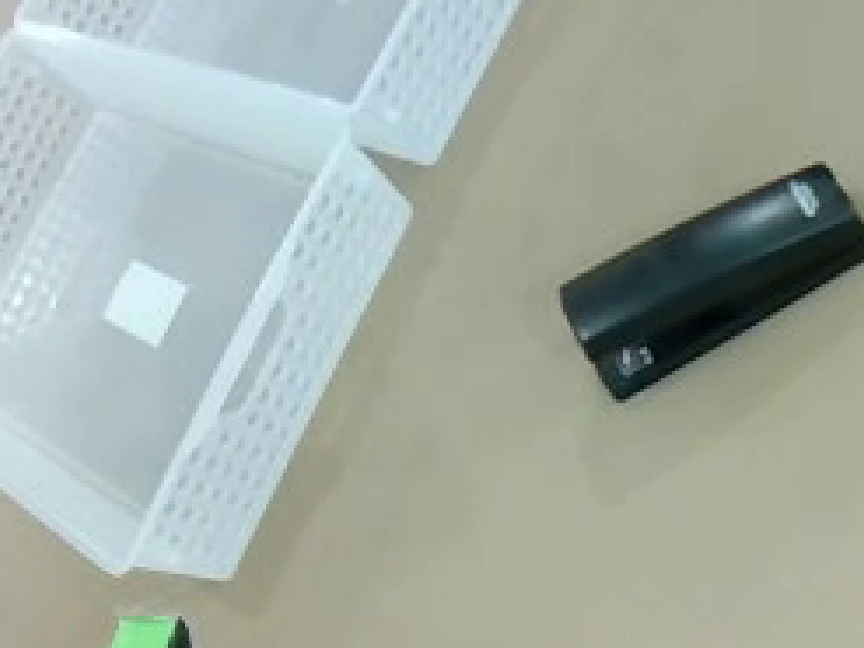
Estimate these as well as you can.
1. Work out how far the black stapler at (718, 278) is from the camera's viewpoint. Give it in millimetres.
457 mm
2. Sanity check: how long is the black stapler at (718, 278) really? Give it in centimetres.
11.3 cm
